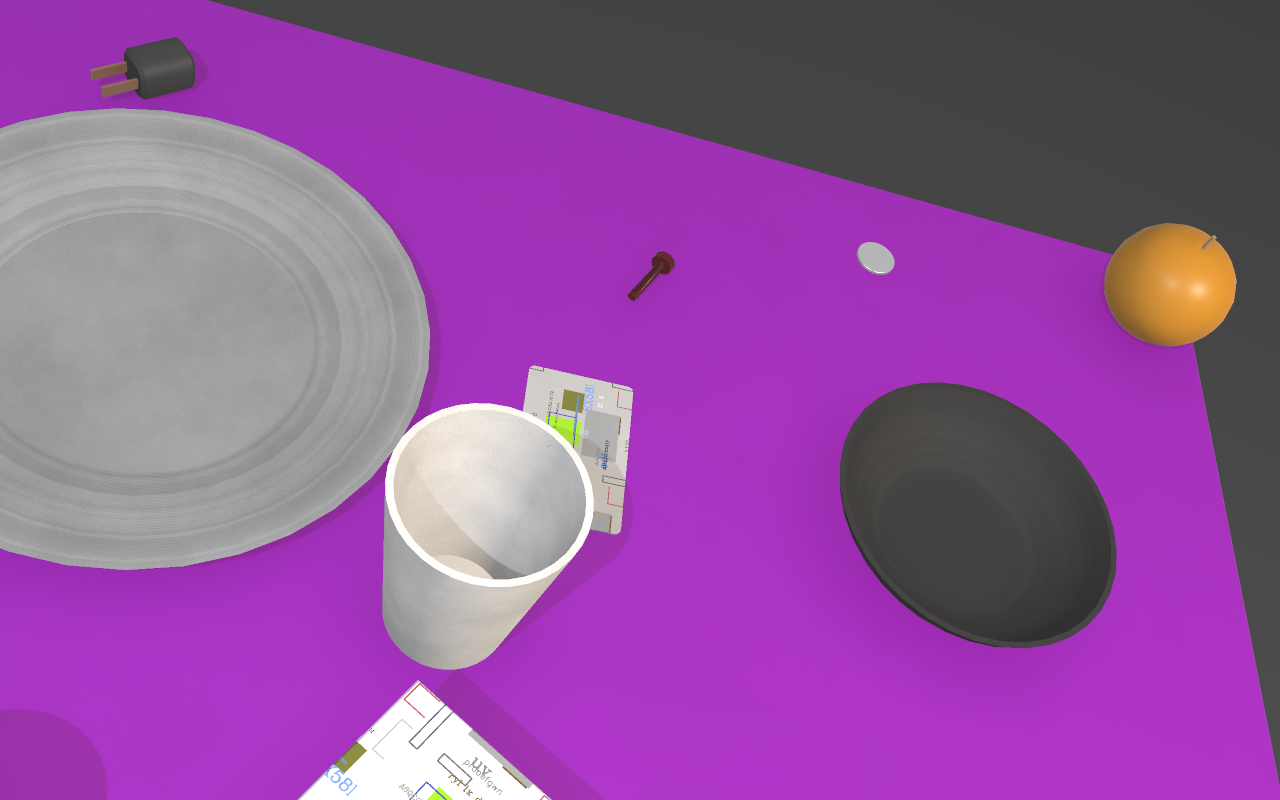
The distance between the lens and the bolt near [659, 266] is 72.5cm.
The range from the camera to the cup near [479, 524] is 58.1cm.
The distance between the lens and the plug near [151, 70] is 68.5cm.
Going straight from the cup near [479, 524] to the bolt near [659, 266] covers 20.7cm.
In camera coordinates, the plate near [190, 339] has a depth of 62.3cm.
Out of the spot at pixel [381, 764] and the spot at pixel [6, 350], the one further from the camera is the spot at pixel [6, 350].
